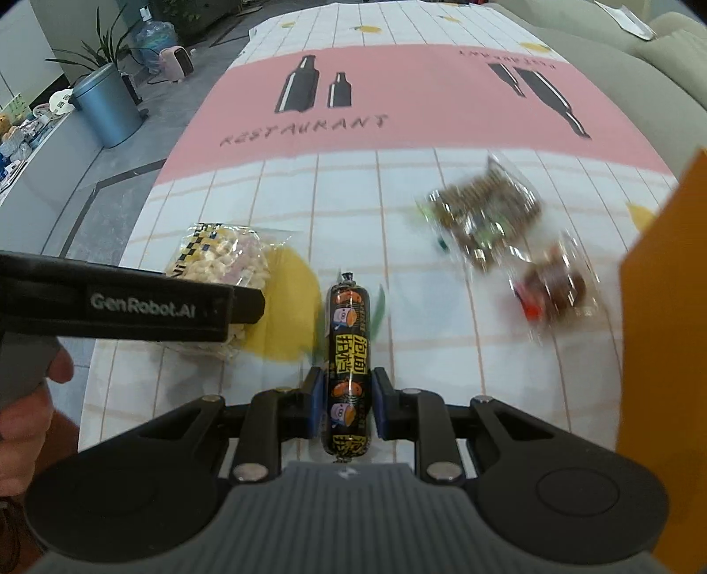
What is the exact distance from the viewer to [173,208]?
0.853 ft

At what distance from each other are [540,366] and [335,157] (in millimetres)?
220

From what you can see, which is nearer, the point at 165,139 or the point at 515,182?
the point at 515,182

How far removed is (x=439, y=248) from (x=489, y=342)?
0.069 metres

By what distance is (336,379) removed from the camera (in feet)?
0.423

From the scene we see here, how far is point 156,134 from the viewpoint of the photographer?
3.798ft

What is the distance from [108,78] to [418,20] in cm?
140.7

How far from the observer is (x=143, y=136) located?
118.4 centimetres

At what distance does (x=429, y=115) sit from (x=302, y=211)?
6.53 inches

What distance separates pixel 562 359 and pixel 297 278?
16.9 centimetres

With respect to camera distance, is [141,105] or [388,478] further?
[141,105]

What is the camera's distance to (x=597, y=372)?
0.153 meters

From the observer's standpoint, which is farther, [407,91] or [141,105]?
[141,105]

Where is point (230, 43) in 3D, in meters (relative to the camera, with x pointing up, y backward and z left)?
(1.792, -1.729, 0.830)

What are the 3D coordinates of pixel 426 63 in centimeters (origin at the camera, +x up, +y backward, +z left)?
(30.5, -34.7, -10.2)

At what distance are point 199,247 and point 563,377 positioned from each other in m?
0.226

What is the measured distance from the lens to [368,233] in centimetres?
21.8

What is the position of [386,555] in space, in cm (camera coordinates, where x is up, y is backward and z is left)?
(-3.7, -3.6, -0.5)

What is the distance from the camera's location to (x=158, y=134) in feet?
3.773

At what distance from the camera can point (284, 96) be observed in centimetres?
33.1

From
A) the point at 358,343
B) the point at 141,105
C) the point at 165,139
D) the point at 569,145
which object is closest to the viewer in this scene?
the point at 358,343

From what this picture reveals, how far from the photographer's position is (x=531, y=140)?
0.255 metres

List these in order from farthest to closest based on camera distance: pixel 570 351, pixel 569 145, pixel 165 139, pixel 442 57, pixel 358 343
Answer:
pixel 165 139 > pixel 442 57 > pixel 569 145 > pixel 570 351 > pixel 358 343
